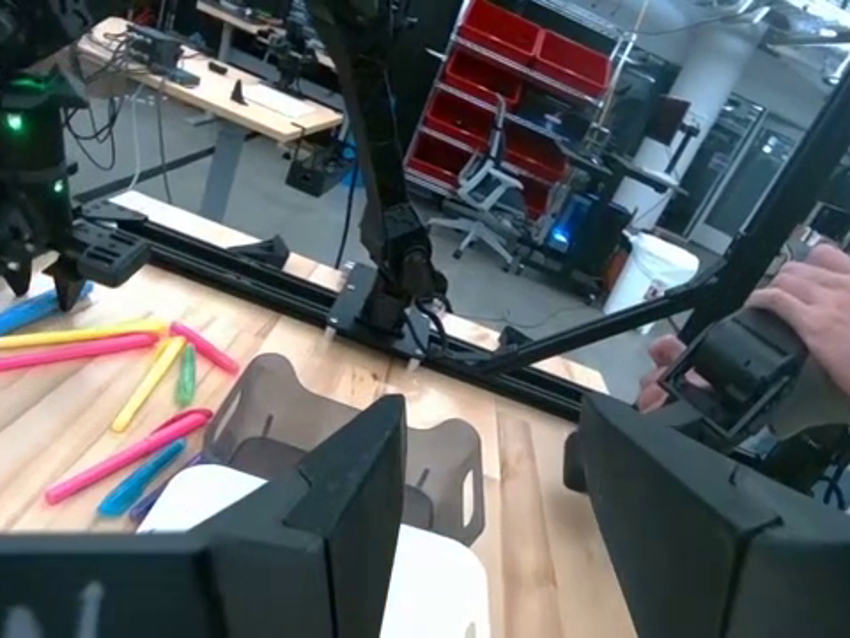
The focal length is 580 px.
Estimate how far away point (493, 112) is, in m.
3.88
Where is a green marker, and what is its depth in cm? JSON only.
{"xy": [186, 381], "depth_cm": 51.0}
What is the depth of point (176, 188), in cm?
288.4
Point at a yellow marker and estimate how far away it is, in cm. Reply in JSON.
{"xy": [176, 344], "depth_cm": 54.6}
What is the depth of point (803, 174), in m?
0.59
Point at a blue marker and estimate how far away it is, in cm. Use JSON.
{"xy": [128, 493], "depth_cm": 39.1}
